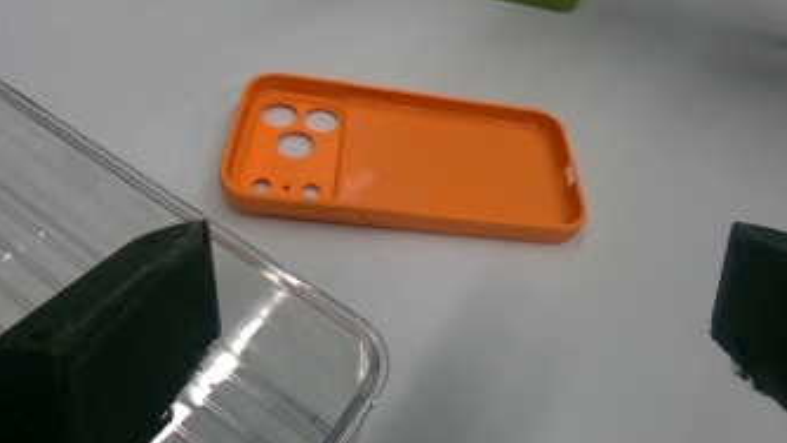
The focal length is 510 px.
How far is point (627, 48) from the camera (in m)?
0.335
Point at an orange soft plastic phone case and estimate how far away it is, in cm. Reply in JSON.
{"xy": [404, 159], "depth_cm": 23.5}
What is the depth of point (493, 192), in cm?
23.2
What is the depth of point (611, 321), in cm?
20.4
